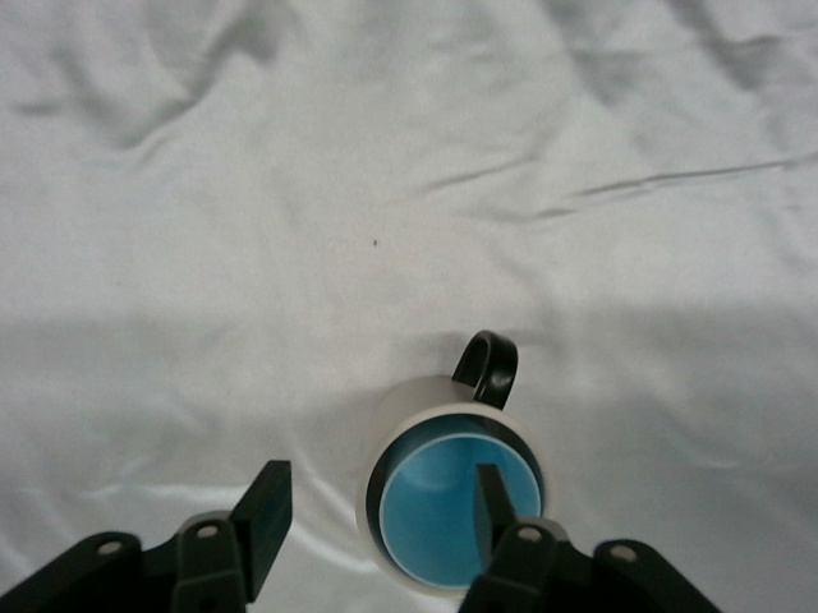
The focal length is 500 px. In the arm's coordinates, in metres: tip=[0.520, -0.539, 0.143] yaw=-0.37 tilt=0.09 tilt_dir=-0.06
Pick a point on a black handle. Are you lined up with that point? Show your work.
Black handle: at (487, 367)
Where the gripper would land: (379, 459)
Gap right in the image ≈ 0.054 m
Gap up in the image ≈ 0.030 m
Image right, in the arm's axes = (cos(yaw), sin(yaw)) = (cos(-0.37), sin(-0.37)) = (0.932, -0.362)
Image up, in the arm's axes = (-sin(yaw), cos(yaw)) = (0.362, 0.932)
Move = gap right × image right + gap up × image up = 0.054 × (0.932, -0.362) + 0.030 × (0.362, 0.932) = (0.061, 0.008) m
Target = tip + move = (0.520, -0.539) + (0.061, 0.008) = (0.581, -0.531) m
Length of the move = √(0.061² + 0.008²) = 0.062 m
Lined up (within 0.02 m)? 0.062 ≥ 0.02, so no
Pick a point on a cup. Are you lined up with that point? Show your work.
Cup: at (439, 427)
Where the gripper would land: (379, 459)
Gap right in the image ≈ 0.025 m
Gap up in the image ≈ 0.011 m
Image right, in the arm's axes = (cos(yaw), sin(yaw)) = (cos(-0.37), sin(-0.37)) = (0.932, -0.362)
Image up, in the arm's axes = (-sin(yaw), cos(yaw)) = (0.362, 0.932)
Move = gap right × image right + gap up × image up = 0.025 × (0.932, -0.362) + 0.011 × (0.362, 0.932) = (0.027, 0.001) m
Target = tip + move = (0.520, -0.539) + (0.027, 0.001) = (0.547, -0.538) m
Length of the move = √(0.027² + 0.001²) = 0.027 m
Lined up (within 0.02 m)? 0.027 ≥ 0.02, so no
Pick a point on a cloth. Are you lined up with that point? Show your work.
Cloth: at (271, 203)
Where the gripper would land: (379, 459)
Gap right in the image ≈ -0.059 m
Gap up in the image ≈ 0.120 m
Image right, in the arm's axes = (cos(yaw), sin(yaw)) = (cos(-0.37), sin(-0.37)) = (0.932, -0.362)
Image up, in the arm's axes = (-sin(yaw), cos(yaw)) = (0.362, 0.932)
Move = gap right × image right + gap up × image up = -0.059 × (0.932, -0.362) + 0.120 × (0.362, 0.932) = (-0.012, 0.133) m
Target = tip + move = (0.520, -0.539) + (-0.012, 0.133) = (0.508, -0.406) m
Length of the move = √((-0.012)² + 0.133²) = 0.134 m
Lined up (within 0.02 m)? 0.134 ≥ 0.02, so no
